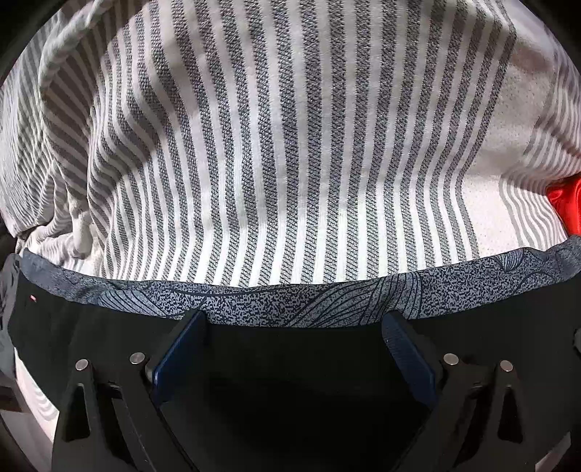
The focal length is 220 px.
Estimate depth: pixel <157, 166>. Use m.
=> 0.121m.
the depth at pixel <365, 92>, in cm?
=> 8.9cm.
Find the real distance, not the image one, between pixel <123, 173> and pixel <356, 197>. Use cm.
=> 16.6cm.
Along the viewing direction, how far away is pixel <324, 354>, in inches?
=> 5.7in.
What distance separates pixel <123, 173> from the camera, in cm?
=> 12.4cm.
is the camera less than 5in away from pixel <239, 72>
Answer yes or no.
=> Yes.
